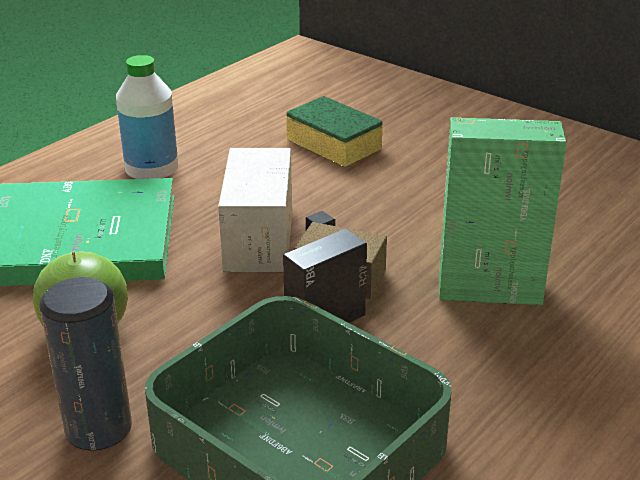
camera to the can at (x=86, y=362) longer than camera to the box at (x=500, y=209)? True or false? -> False.
For this image, determine the depth of the bin at (x=297, y=402). A rough figure will do. -> 815 millimeters.
Does the bottle at (x=146, y=122) fall at a range of less than 2000 millimeters from the camera? True or false? -> True.
What is the depth value of the spot at pixel (x=43, y=282)? A rough figure will do. -> 852 millimeters.
